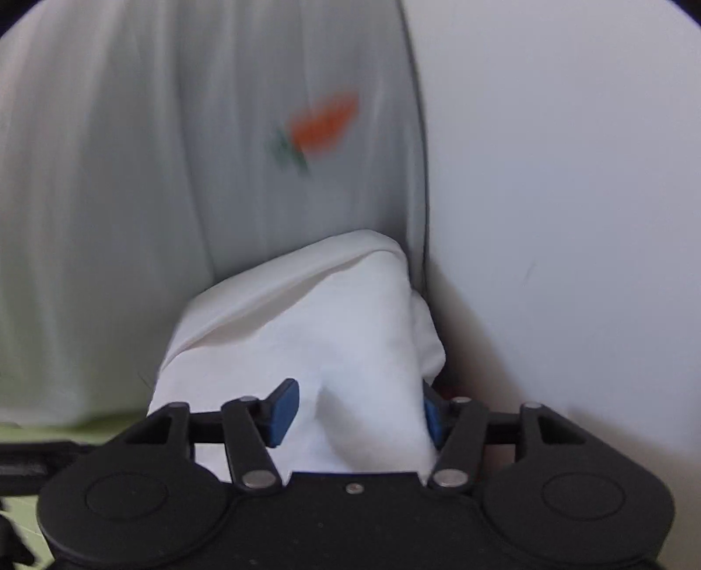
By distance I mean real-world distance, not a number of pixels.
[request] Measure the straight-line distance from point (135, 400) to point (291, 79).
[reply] 42.7 cm
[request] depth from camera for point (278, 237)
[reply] 25.7 cm
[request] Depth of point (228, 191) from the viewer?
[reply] 22.3 cm
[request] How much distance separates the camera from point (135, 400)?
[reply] 35.8 cm
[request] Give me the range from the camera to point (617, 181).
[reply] 6.9 cm
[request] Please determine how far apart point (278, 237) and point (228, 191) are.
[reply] 5.7 cm
